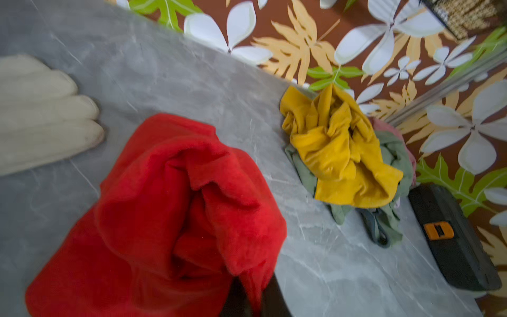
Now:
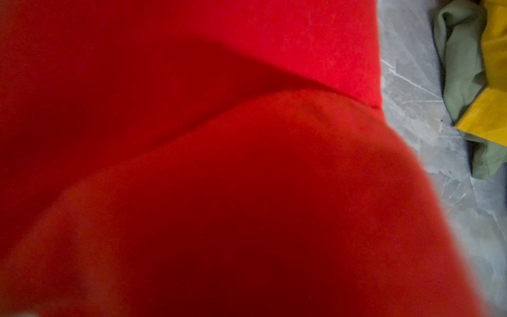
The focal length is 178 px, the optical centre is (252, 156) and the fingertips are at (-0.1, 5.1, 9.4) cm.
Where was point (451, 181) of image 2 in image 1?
[325, 230]
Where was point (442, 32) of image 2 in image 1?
[289, 156]
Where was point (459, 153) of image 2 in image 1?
[324, 212]
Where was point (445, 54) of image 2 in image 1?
[294, 165]
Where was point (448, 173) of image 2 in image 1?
[321, 225]
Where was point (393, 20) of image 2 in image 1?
[264, 156]
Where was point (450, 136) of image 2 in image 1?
[314, 204]
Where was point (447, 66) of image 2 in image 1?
[298, 170]
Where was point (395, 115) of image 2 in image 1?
[278, 200]
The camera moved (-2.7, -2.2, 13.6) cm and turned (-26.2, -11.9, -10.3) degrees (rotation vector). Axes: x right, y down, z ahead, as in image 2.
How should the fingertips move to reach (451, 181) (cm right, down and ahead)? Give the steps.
Match in image 1: (325, 230)
Lens distortion: small
Without the rotation = (325, 230) rotated by (26.2, 11.9, 10.3) degrees = (355, 163)
Shift in x = 355 - 451 = -96 px
Pixels from centre = 355 - 252 = 103 px
Depth = (focal length * move right - pixels from centre * move ahead) / shift = (178 * (-2.7) - 103 * 13.6) / (-96) = (-480.6 - 1400.8) / (-96) = -1881.4 / (-96) = 19.6 cm
Right of the camera ≈ 22.0 cm
Down from the camera ≈ 2.6 cm
Offset = (right, down, depth) - fingertips = (22.0, 2.6, 19.6) - (-0.1, 5.1, 9.4) = (22.1, -2.5, 10.2) cm
Would closing now pinch that exact spot? no
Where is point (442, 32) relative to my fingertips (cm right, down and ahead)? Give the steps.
Match in image 1: (289, 156)
Lens distortion: small
Without the rotation = (289, 156) rotated by (26.2, 11.9, 10.3) degrees = (344, 77)
Shift in x = 344 - 442 = -98 px
Pixels from centre = 344 - 252 = 92 px
Depth = (focal length * move right - pixels from centre * move ahead) / shift = (178 * (-2.7) - 92 * 13.6) / (-98) = (-480.6 - 1251.2) / (-98) = -1731.8 / (-98) = 17.7 cm
Right of the camera ≈ 19.0 cm
Down from the camera ≈ -11.6 cm
Offset = (right, down, depth) - fingertips = (19.0, -11.6, 17.7) - (-0.1, 5.1, 9.4) = (19.1, -16.7, 8.3) cm
Would closing now pinch that exact spot? no
